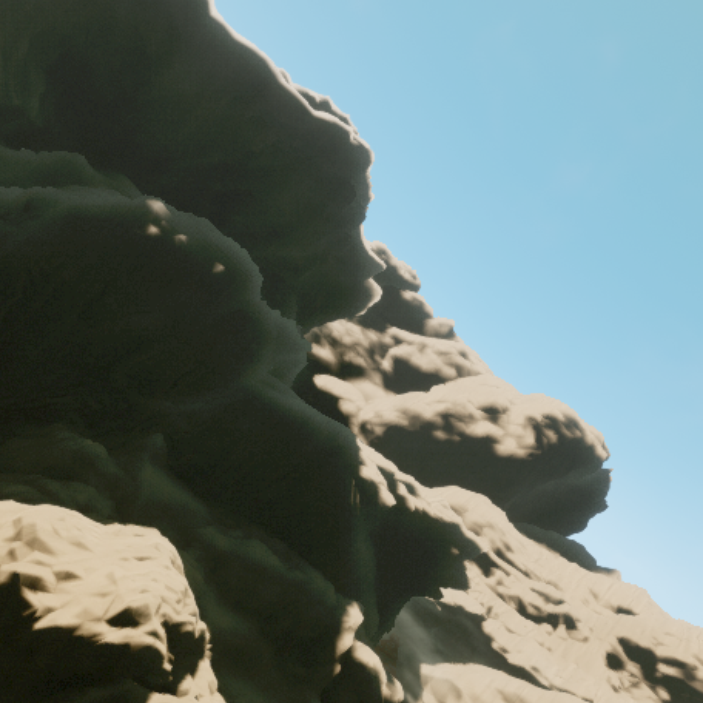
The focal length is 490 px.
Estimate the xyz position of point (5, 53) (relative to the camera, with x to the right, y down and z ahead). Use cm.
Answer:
(-2986, -2543, 4241)

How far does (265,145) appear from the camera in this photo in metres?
45.8

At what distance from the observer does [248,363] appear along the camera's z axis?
32.5 metres

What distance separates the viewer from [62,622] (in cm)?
1272

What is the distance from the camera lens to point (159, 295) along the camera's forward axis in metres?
28.0

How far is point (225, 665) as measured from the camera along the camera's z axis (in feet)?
64.8

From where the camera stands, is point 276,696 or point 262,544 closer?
point 276,696

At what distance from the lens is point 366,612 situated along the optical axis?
34.2m

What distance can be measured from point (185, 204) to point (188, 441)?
76.7 feet

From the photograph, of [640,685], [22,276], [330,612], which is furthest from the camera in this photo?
[640,685]

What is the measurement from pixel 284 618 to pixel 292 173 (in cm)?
3802

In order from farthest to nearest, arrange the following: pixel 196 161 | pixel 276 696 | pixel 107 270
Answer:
pixel 196 161 > pixel 107 270 > pixel 276 696

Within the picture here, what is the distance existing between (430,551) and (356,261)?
121ft

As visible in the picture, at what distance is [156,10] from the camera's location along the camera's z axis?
140 ft

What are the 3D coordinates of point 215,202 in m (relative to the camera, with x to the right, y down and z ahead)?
(-12.19, -12.88, 43.97)

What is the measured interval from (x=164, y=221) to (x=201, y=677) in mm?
23102

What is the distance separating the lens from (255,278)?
32516 mm

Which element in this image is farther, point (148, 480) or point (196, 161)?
point (196, 161)

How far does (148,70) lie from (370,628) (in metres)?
48.5

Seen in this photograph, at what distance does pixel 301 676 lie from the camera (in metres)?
23.7

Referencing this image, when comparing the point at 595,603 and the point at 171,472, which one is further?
the point at 595,603

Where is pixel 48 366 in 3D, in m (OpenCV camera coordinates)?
(-17.09, 0.84, 26.19)

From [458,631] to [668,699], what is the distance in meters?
20.9
